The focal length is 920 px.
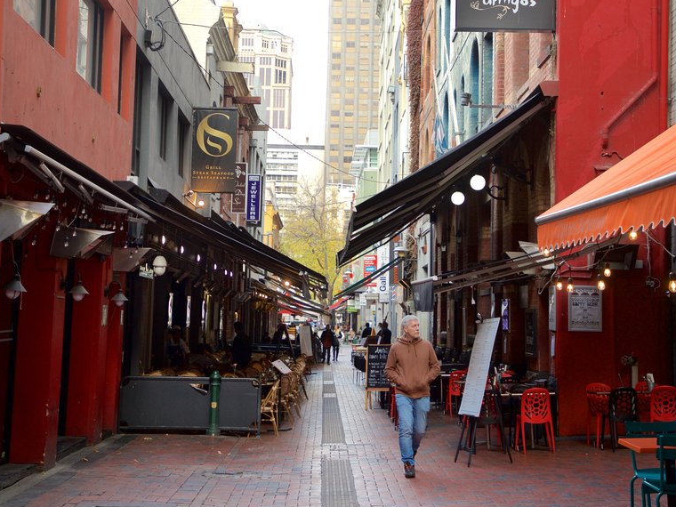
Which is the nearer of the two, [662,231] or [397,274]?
[662,231]

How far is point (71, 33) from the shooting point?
11.7 metres

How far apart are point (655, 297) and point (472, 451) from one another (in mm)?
4480

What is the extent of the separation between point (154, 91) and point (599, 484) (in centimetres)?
1147

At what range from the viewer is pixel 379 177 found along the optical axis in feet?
207

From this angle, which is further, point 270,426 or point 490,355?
point 270,426

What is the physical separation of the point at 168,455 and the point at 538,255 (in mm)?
6488

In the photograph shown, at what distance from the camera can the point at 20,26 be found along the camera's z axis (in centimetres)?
939

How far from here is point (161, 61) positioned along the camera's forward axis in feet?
60.5

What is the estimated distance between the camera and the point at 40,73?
33.3ft

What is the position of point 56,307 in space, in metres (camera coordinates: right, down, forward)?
(-3.28, 0.63, 10.73)

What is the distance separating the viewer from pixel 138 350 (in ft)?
55.7

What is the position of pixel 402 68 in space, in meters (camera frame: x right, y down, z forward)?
(3.03, -8.72, 43.33)

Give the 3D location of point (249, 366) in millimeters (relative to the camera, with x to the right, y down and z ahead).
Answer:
(-1720, 2204, 17882)

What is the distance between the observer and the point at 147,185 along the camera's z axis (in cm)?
1767

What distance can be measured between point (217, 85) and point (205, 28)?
104 inches

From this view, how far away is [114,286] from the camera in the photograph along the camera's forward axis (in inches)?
525

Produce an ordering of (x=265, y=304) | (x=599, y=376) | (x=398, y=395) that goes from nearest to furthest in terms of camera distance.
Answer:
(x=398, y=395), (x=599, y=376), (x=265, y=304)

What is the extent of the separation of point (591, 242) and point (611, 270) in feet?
5.20

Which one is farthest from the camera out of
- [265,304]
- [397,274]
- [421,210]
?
[397,274]

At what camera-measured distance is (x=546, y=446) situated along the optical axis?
535 inches

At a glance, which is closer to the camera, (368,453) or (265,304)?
(368,453)

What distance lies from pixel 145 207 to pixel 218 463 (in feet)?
11.5
